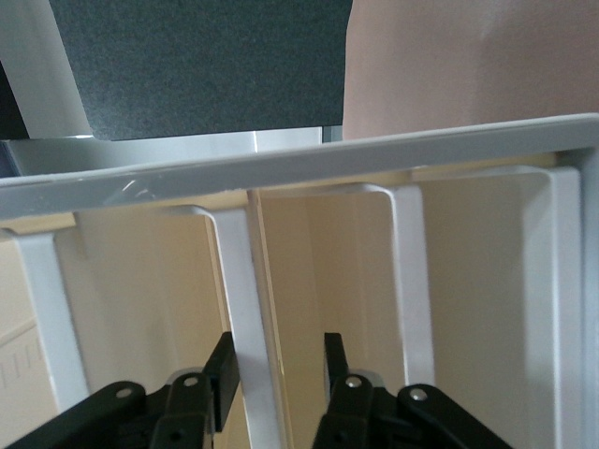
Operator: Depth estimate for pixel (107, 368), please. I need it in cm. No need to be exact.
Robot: Pixel (107, 368) sits about 14cm away.
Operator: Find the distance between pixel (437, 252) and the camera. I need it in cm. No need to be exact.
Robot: It's roughly 26cm from the lens.
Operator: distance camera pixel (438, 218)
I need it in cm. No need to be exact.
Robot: Its depth is about 25cm.
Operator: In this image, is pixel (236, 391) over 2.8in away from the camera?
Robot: Yes
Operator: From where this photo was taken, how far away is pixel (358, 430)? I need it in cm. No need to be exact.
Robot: Close to 9cm.
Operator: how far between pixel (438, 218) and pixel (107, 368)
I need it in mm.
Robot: I'd say 213mm.
